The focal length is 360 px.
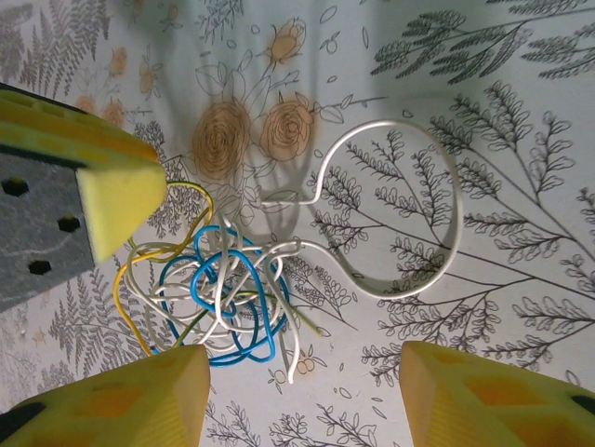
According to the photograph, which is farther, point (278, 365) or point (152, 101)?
point (152, 101)

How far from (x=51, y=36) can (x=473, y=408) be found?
0.380 meters

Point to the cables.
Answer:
[218,298]

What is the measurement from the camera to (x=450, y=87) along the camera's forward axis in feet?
0.390

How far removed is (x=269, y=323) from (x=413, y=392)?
6.6 cm

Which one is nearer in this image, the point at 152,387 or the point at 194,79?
the point at 152,387

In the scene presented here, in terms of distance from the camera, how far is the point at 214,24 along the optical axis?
0.606ft

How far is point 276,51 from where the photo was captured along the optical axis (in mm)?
161

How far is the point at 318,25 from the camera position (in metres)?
0.149

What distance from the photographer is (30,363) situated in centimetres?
29.9

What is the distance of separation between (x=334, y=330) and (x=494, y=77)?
102mm

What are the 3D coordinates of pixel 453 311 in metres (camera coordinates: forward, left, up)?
(0.116, -0.049, -0.028)

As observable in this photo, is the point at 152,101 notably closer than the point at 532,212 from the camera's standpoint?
No

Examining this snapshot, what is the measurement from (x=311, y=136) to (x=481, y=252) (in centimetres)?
7.7

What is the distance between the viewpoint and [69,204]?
0.105 m

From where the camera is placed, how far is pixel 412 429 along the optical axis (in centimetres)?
8.7

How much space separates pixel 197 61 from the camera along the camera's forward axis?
0.191 m

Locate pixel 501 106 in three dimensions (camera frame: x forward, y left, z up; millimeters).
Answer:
(110, -62, 36)
